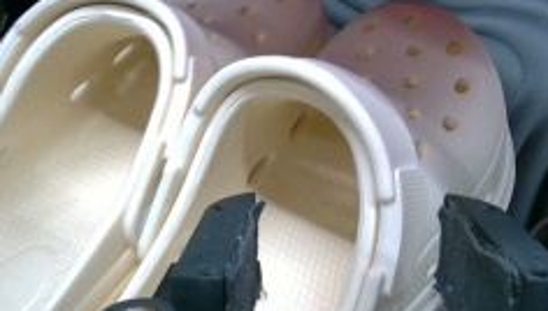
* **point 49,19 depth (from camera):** 197 millimetres
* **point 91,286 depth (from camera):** 173 millimetres
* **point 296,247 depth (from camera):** 201 millimetres
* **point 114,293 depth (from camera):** 177 millimetres
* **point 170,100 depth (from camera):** 177 millimetres
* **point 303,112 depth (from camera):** 226 millimetres
